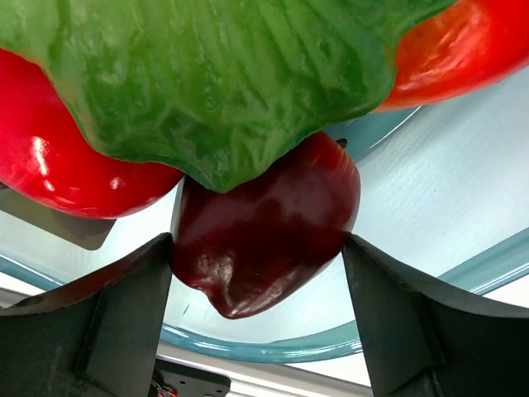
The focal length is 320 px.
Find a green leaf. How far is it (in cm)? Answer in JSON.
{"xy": [208, 88], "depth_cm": 6.5}
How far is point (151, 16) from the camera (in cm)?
5.5
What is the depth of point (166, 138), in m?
0.072
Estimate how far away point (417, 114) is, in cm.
16.2
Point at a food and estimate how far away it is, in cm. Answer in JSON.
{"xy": [250, 243], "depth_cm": 11.6}
